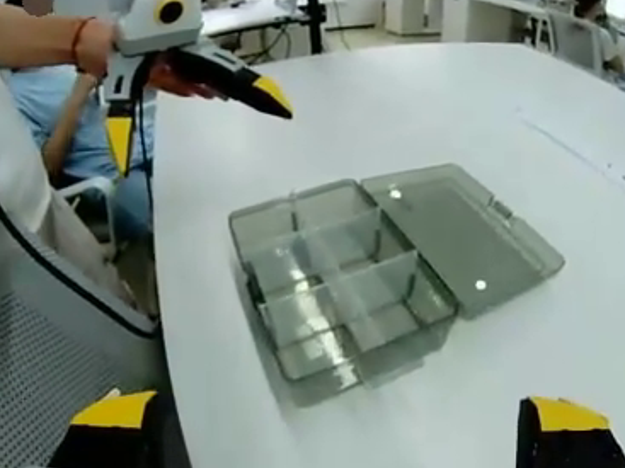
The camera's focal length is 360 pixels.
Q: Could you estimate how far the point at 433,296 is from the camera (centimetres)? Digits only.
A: 23.2
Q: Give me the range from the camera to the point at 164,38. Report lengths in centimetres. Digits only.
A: 26.3
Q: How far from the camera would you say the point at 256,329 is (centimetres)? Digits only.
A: 26.3
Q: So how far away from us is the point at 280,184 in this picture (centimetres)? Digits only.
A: 40.0
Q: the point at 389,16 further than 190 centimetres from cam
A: Yes.
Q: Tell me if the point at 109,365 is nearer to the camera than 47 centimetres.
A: Yes.
